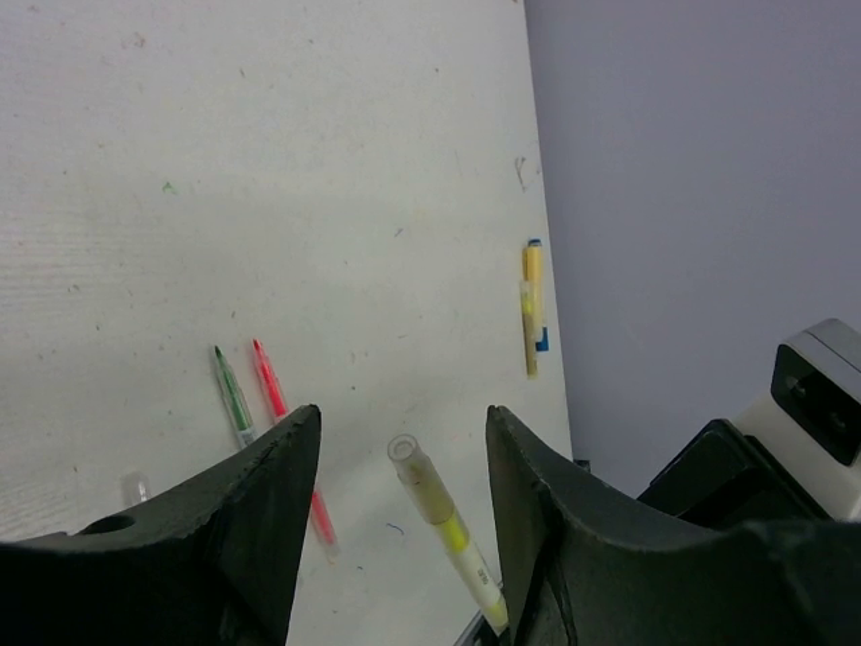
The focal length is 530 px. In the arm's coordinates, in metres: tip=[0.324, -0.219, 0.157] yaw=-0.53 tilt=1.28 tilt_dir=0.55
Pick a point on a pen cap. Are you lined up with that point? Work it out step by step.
Pen cap: at (440, 508)
Spot straight below the gripper: (127, 413)
Offset right in the picture ≈ 0.014 m
Offset up in the picture ≈ -0.028 m
Picture right, in the arm's axes = (cos(yaw), sin(yaw)) = (cos(-0.53), sin(-0.53)) = (0.863, -0.506)
Picture up, in the arm's axes = (-sin(yaw), cos(yaw)) = (0.506, 0.863)
Move = offset right · picture right + offset up · picture up = 0.014 · (0.863, -0.506) + (-0.028) · (0.506, 0.863) = (-0.002, -0.031) m
Goal = tip + move = (0.324, -0.219) + (-0.002, -0.031) = (0.322, -0.250) m
Length of the move = √((-0.002)² + (-0.031)²) = 0.031 m
Lined up (within 0.02 m)? 0.031 ≥ 0.02, so no
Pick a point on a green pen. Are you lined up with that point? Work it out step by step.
Green pen: at (232, 393)
Spot straight below the gripper: (127, 413)
Offset right in the picture ≈ 0.050 m
Offset up in the picture ≈ 0.010 m
Picture right, in the arm's axes = (cos(yaw), sin(yaw)) = (cos(-0.53), sin(-0.53)) = (0.863, -0.506)
Picture up, in the arm's axes = (-sin(yaw), cos(yaw)) = (0.506, 0.863)
Move = offset right · picture right + offset up · picture up = 0.050 · (0.863, -0.506) + 0.010 · (0.506, 0.863) = (0.048, -0.017) m
Goal = tip + move = (0.324, -0.219) + (0.048, -0.017) = (0.372, -0.236) m
Length of the move = √(0.048² + (-0.017)²) = 0.051 m
Lined up (within 0.02 m)? 0.051 ≥ 0.02, so no
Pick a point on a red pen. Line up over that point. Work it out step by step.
Red pen: at (320, 524)
Spot straight below the gripper: (127, 413)
Offset right in the picture ≈ 0.121 m
Offset up in the picture ≈ -0.066 m
Picture right, in the arm's axes = (cos(yaw), sin(yaw)) = (cos(-0.53), sin(-0.53)) = (0.863, -0.506)
Picture up, in the arm's axes = (-sin(yaw), cos(yaw)) = (0.506, 0.863)
Move = offset right · picture right + offset up · picture up = 0.121 · (0.863, -0.506) + (-0.066) · (0.506, 0.863) = (0.071, -0.118) m
Goal = tip + move = (0.324, -0.219) + (0.071, -0.118) = (0.395, -0.337) m
Length of the move = √(0.071² + (-0.118)²) = 0.138 m
Lined up before moving (within 0.02 m)? 0.138 ≥ 0.02, so no
